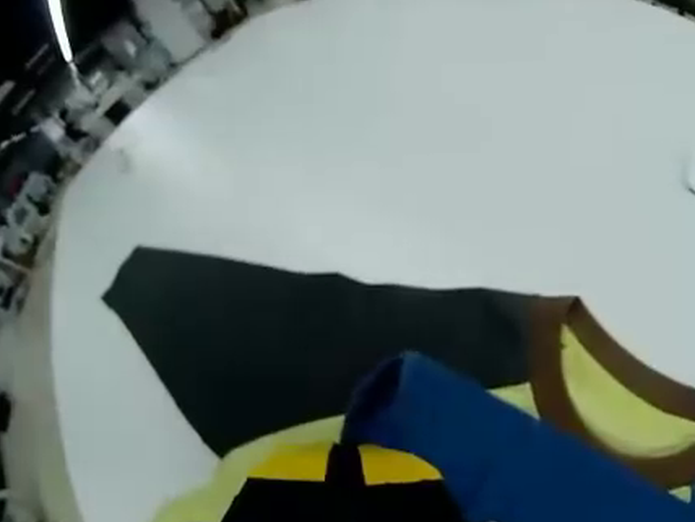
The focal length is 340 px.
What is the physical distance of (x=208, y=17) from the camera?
4.394 m

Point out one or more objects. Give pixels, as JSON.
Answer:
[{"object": "brown collar", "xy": [635, 413]}]

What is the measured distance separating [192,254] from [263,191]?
9.7 centimetres

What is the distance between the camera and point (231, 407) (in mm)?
207

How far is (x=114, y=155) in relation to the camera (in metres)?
0.837

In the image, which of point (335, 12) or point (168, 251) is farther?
point (335, 12)

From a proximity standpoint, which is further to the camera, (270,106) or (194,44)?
(194,44)

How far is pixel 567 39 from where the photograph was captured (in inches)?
12.31

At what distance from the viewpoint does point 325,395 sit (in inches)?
7.36

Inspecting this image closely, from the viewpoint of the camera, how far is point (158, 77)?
4475 millimetres

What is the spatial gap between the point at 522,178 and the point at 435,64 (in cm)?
22.8

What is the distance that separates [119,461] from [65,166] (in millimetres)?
6410

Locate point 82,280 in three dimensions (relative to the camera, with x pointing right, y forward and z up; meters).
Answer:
(-0.442, 0.450, -0.021)

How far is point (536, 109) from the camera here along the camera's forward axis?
25.7 cm

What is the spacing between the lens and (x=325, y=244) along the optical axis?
0.259m

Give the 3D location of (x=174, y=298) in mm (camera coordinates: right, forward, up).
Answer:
(-165, 298, -33)

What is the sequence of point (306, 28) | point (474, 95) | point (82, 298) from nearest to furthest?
point (474, 95) → point (82, 298) → point (306, 28)

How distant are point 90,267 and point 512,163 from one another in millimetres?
602
